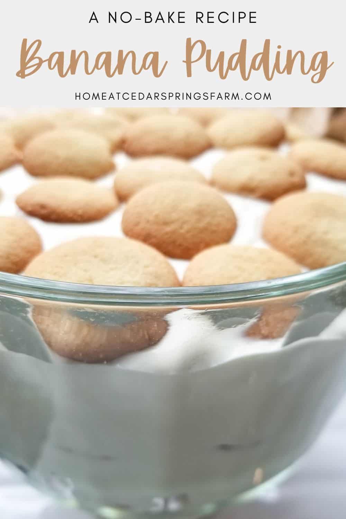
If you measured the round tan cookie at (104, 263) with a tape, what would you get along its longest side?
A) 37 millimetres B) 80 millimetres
A
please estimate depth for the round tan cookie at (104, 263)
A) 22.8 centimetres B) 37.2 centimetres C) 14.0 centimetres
A
